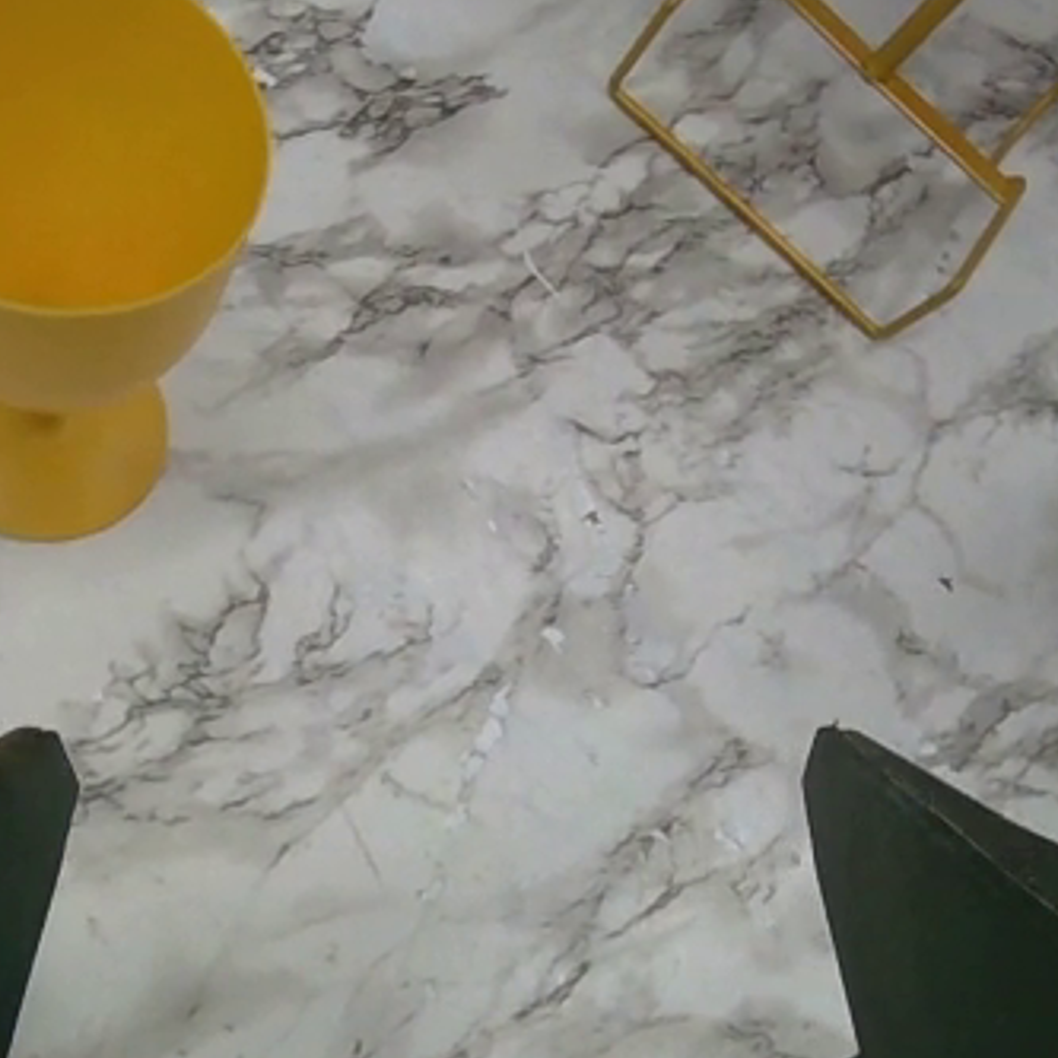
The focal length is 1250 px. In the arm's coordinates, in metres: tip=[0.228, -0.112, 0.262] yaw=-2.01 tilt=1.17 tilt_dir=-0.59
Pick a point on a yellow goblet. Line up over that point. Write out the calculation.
Yellow goblet: pixel (42, 122)
Spot straight below the gripper: (194, 875)
Error right in the picture ≈ -0.059 m
Error up in the picture ≈ 0.161 m
Picture right, in the arm's axes = (cos(yaw), sin(yaw)) = (cos(-2.01), sin(-2.01)) = (-0.425, -0.905)
Picture up, in the arm's axes = (-sin(yaw), cos(yaw)) = (0.905, -0.425)
Move = error right × picture right + error up × picture up = -0.059 × (-0.425, -0.905) + 0.161 × (0.905, -0.425) = (0.171, -0.015) m
Goal = tip + move = (0.228, -0.112) + (0.171, -0.015) = (0.399, -0.127) m
Length of the move = √(0.171² + (-0.015)²) = 0.172 m
Lined up already (within 0.02 m)? 0.172 ≥ 0.02, so no
